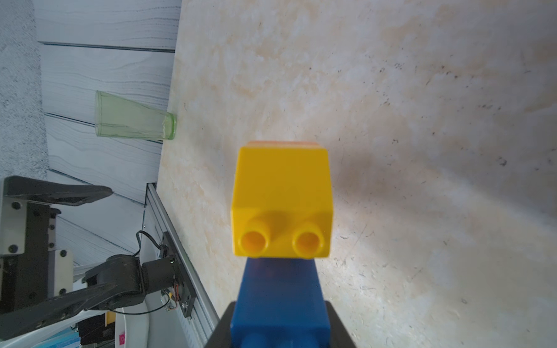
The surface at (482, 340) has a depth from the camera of five inches.
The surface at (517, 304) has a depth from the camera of four inches.
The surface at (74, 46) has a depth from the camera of nineteen inches.
